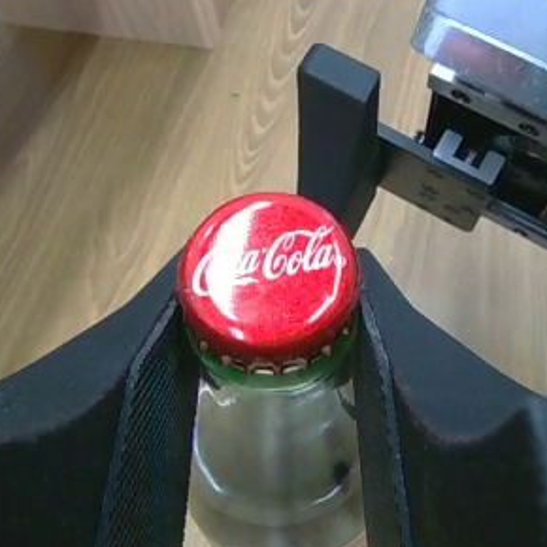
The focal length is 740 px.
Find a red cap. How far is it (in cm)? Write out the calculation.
Pixel: (268, 268)
Endpoints: (178, 281), (359, 281)
Apparent span = 359 - 178 = 181 px
Physical span ~ 2.7 cm
Distance from the camera = focal length * physical span / apparent span = 740 * 2.7 / 181 = 11.0 cm
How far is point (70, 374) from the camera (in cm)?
8.5
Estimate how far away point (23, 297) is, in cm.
45.2
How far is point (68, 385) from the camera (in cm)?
8.1
